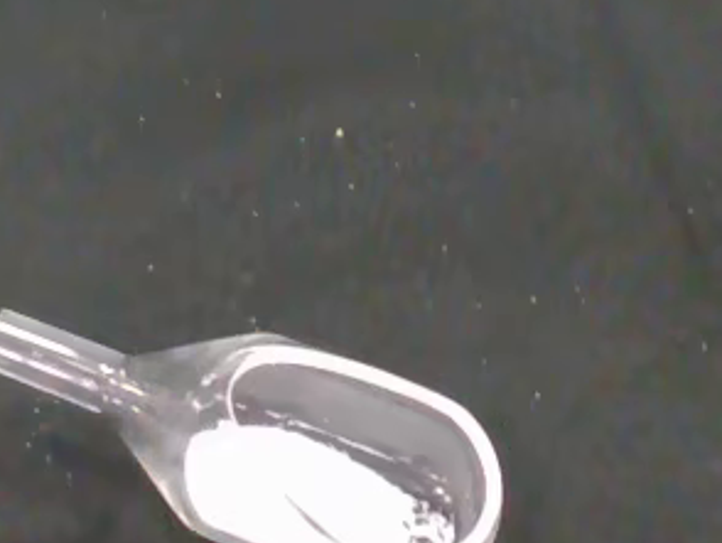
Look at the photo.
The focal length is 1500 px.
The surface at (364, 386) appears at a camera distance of 24 cm.
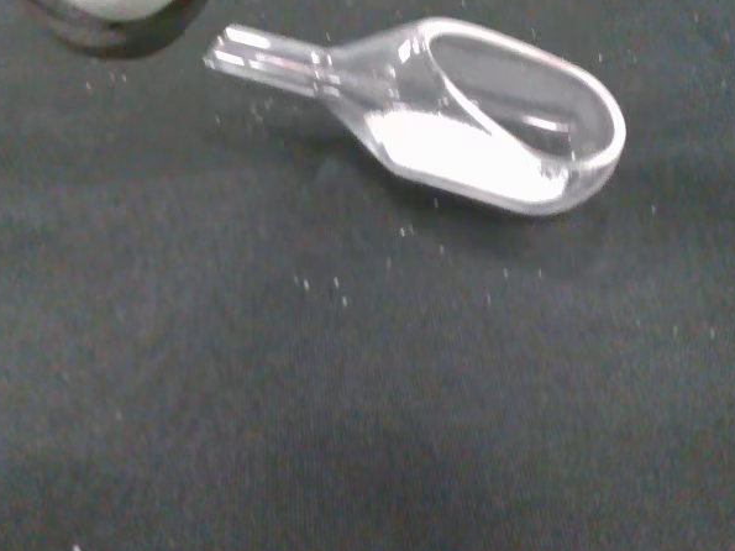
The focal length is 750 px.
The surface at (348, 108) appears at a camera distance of 17 cm.
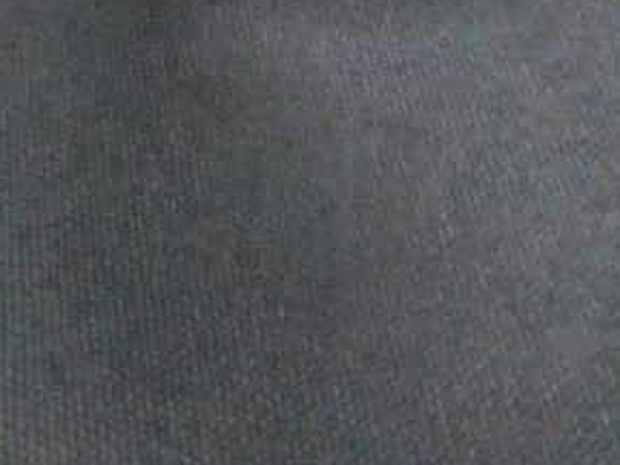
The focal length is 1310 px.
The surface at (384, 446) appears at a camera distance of 10 cm.
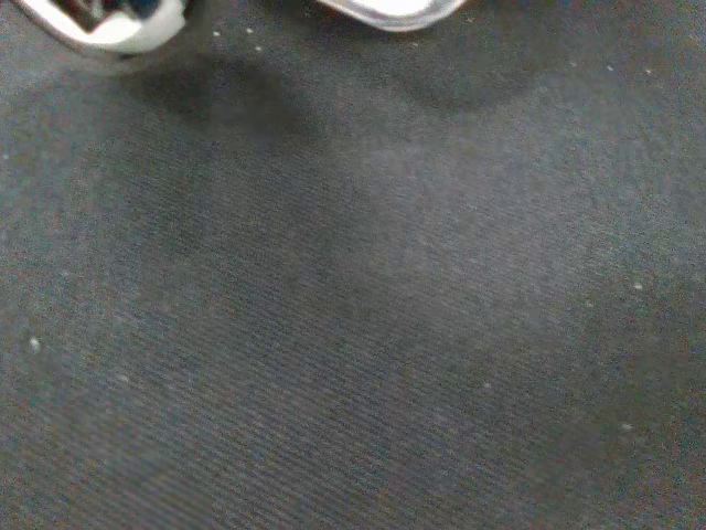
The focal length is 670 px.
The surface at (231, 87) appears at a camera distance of 12 cm.
